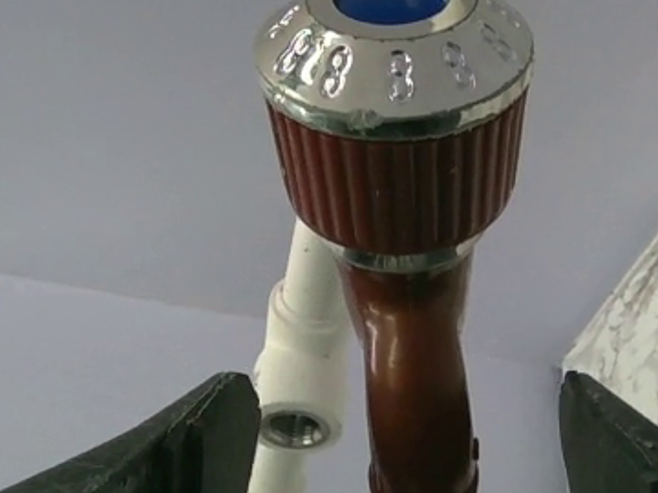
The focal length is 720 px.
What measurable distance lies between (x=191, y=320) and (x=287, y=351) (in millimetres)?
776

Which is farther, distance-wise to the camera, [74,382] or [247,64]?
[74,382]

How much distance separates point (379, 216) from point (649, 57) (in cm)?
62.6

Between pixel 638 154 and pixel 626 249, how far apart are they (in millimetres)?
152

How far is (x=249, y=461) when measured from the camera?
14.6cm

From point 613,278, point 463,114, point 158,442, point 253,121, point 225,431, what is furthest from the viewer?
point 613,278

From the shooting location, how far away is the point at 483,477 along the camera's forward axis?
935 millimetres

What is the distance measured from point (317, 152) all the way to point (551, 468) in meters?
0.972

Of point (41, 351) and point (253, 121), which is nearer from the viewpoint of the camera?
point (253, 121)

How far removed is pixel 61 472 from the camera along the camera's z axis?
9.9 centimetres

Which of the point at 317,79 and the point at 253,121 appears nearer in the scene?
the point at 317,79

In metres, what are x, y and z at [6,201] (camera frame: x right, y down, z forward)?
(-0.371, -0.050, 0.897)

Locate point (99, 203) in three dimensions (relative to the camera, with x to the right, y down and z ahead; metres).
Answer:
(-0.261, -0.048, 0.876)

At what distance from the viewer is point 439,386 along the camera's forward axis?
0.115 metres

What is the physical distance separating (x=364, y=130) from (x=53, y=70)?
70.7cm

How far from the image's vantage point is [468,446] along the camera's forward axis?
0.120 m

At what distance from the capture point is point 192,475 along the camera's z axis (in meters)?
0.112

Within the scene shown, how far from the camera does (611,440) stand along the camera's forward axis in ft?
0.325

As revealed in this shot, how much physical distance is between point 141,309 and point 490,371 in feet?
1.649

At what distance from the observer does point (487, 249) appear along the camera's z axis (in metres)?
0.872

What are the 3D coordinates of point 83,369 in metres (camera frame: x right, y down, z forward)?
(-0.310, 0.159, 0.954)

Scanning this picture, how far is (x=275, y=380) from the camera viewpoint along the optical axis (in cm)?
26.6

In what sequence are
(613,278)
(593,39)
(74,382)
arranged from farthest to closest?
(74,382), (613,278), (593,39)
